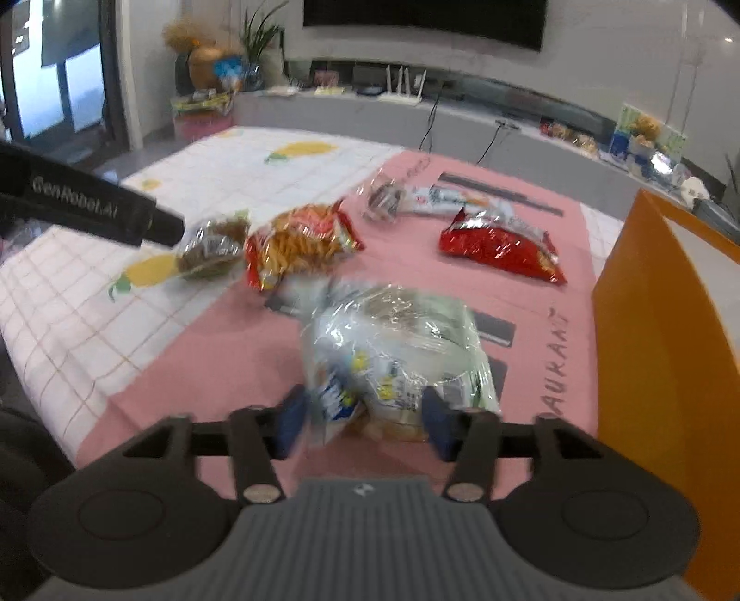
Judging by eye, the spot at <298, 51> is 157.0 cm from the camera.
The image puts the spot at <81, 392> at a depth of 17.6 cm.
In this image, the depth of the spot at <425, 230> is roughly 33.7 cm.
Seen from the camera, the spot at <321, 248> lies at a depth of 24.4 cm.
The camera is separated from the spot at <358, 112> by 144.3 cm.
